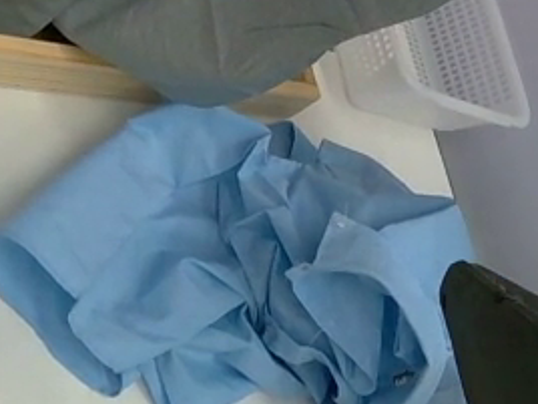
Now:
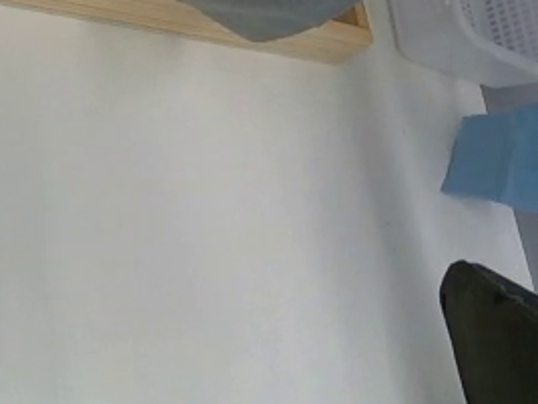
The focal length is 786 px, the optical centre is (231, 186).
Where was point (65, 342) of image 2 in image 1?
out of view
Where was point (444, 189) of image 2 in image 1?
hidden
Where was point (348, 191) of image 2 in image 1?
hidden
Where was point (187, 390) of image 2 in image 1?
out of view
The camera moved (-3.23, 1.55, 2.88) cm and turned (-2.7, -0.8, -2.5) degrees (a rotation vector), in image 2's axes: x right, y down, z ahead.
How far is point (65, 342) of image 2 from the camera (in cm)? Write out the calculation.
In image 1: out of view, so can't triangulate
Depth ≈ 52.1 cm
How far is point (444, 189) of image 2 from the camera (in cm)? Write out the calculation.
In image 1: hidden, so can't triangulate
Depth ≈ 85.2 cm
